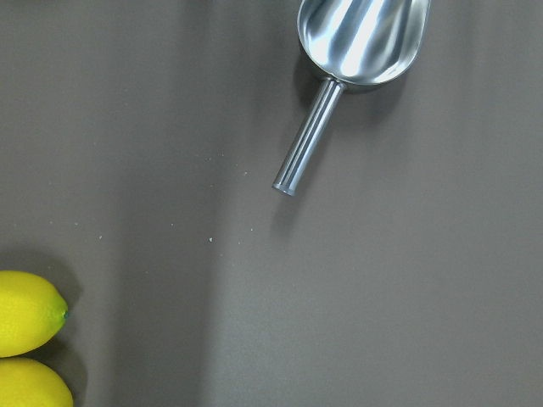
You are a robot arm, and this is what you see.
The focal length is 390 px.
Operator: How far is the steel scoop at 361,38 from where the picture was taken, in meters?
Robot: 0.317 m
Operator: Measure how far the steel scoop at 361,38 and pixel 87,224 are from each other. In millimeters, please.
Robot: 281 mm
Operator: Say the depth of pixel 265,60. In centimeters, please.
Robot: 34.1 cm
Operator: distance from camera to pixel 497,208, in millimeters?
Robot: 342 mm
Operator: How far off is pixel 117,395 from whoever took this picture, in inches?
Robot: 13.8 in
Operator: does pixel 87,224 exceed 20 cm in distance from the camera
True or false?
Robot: true
